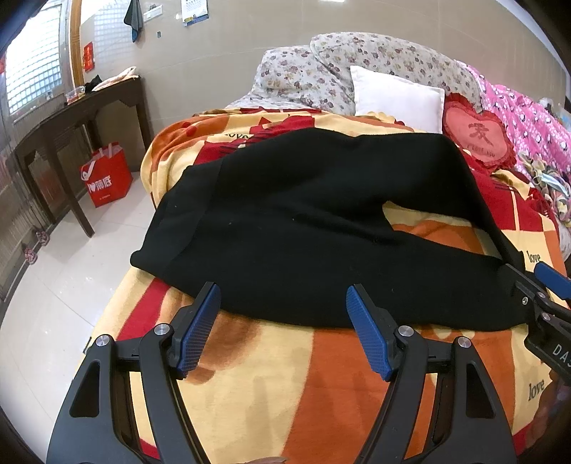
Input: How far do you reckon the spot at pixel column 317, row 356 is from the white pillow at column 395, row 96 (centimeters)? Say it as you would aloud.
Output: Eighty-four centimetres.
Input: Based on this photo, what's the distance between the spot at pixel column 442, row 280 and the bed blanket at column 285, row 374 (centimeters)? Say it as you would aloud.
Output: Nineteen centimetres.
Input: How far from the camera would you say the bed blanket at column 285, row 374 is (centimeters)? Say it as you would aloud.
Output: Fifteen centimetres.
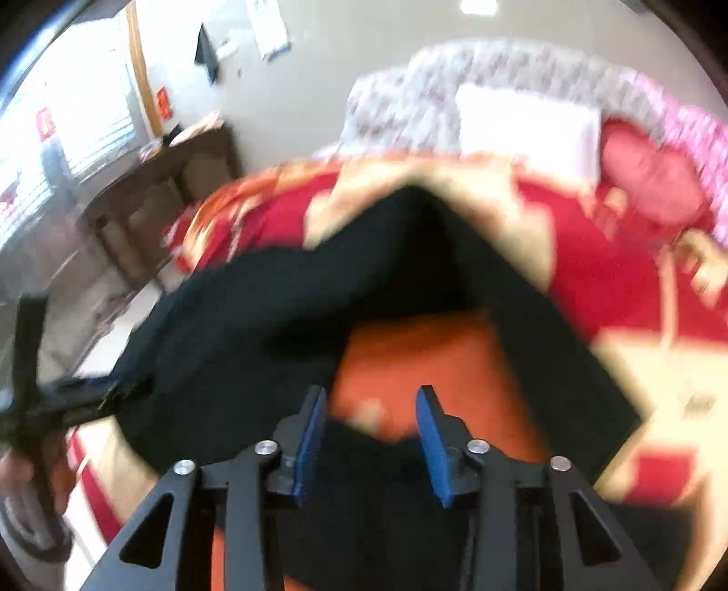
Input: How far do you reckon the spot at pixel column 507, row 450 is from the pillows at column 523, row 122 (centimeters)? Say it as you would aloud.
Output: Seventy-two centimetres.
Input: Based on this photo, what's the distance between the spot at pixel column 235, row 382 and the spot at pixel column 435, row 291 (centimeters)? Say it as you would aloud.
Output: Eighteen centimetres.
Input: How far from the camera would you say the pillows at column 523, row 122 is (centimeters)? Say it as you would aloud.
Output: Forty-eight centimetres.
